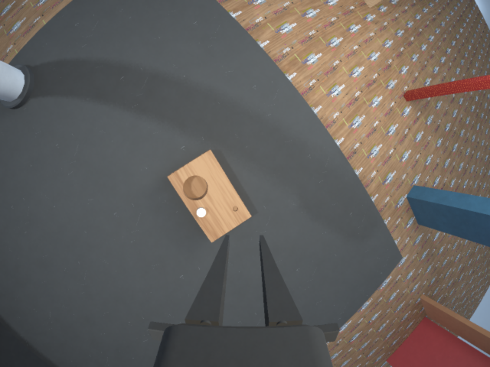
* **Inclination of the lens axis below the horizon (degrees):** 74
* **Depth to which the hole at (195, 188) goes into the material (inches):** 1
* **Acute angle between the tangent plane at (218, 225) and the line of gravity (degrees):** 90
